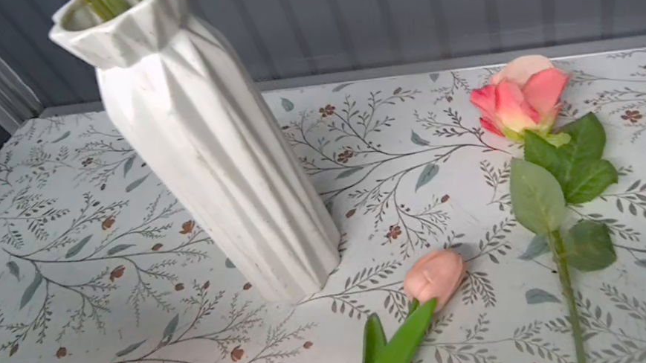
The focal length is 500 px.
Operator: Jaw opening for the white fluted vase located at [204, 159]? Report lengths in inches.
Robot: Close to 3.0 inches.
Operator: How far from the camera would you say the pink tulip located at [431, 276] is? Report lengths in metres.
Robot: 0.346 metres or so.
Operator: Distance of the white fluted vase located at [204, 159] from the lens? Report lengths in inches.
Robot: I'd say 11.5 inches.
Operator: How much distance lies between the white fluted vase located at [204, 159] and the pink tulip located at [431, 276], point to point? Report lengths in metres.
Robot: They're about 0.165 metres apart.
